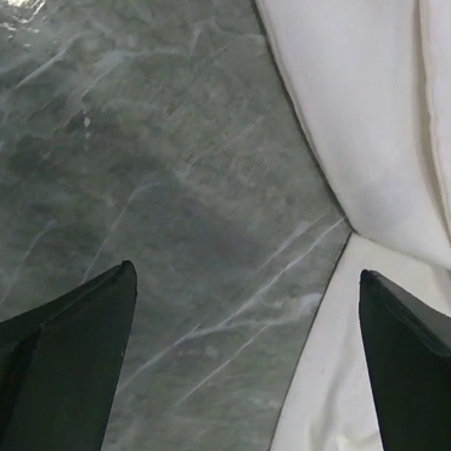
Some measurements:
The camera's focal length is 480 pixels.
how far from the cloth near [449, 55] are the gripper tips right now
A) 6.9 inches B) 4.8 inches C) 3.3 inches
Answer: A)
